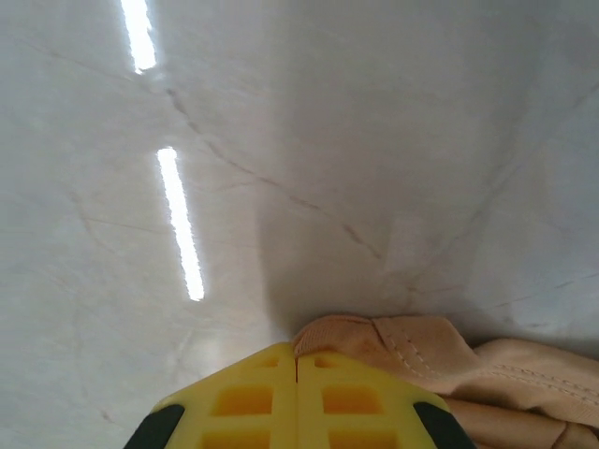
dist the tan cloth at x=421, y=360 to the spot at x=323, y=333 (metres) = 0.025
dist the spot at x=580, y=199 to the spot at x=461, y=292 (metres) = 0.030
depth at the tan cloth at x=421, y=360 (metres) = 0.089
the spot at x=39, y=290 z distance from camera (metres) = 0.093
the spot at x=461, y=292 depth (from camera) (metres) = 0.085
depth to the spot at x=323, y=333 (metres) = 0.088
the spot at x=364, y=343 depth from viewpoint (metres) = 0.089
